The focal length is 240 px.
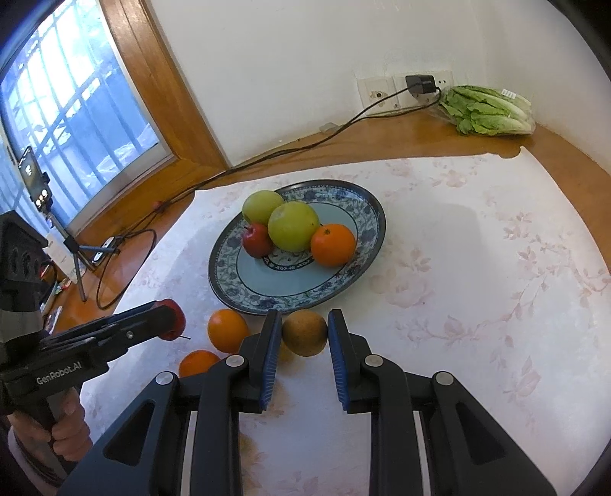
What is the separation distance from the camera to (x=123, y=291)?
12.16 inches

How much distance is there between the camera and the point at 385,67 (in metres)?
0.38

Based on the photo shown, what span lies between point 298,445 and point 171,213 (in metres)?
0.48

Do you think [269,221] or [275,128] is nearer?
[269,221]

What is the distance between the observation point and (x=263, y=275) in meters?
0.21

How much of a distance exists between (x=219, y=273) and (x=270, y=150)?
0.36 m

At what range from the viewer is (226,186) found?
16.86 inches

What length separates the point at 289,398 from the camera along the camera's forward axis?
0.14 m

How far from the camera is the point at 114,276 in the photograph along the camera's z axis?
364mm

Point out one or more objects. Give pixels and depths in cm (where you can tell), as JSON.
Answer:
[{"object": "tripod", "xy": [41, 198]}, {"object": "plugged charger", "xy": [420, 84], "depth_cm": 33.9}, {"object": "brown round fruit", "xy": [304, 333], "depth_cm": 11.7}]

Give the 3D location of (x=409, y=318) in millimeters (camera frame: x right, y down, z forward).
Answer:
(71, 42, 148)

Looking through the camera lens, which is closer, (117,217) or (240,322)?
(240,322)

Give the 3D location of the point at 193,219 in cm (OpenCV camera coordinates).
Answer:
(-18.7, -6.2, 35.5)

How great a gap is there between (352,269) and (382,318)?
4.4 cm

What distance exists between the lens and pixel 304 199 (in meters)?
0.27

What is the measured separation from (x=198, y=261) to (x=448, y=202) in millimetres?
292

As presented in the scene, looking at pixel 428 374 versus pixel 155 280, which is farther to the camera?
pixel 155 280

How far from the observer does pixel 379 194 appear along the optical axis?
0.816ft
